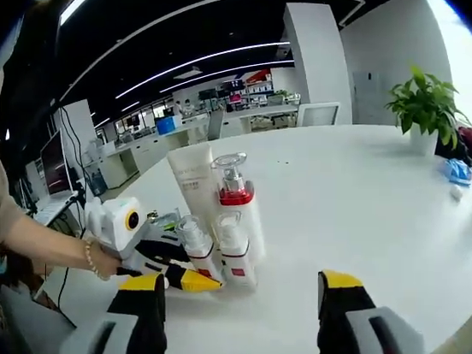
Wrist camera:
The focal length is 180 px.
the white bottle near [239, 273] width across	0.030 m
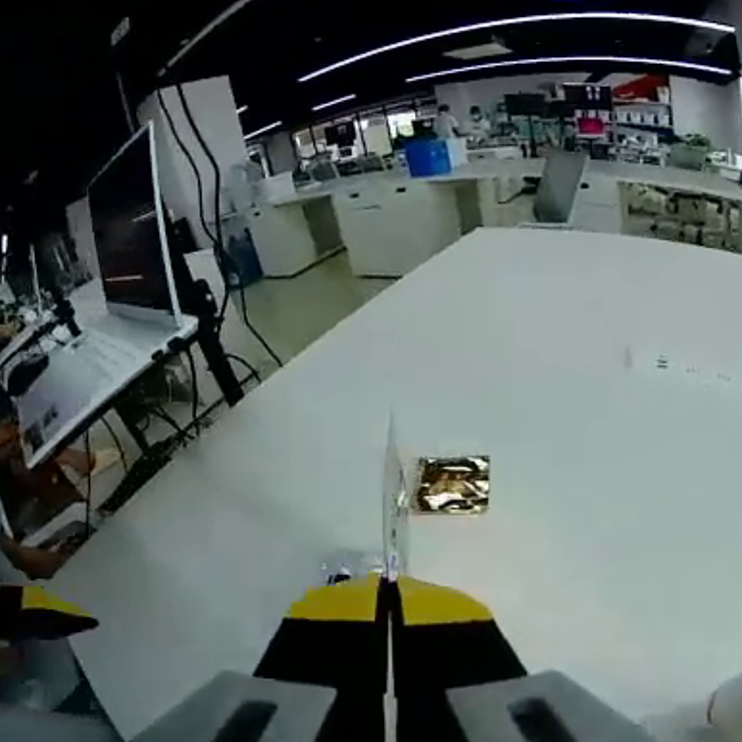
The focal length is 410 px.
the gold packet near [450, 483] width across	0.060 m
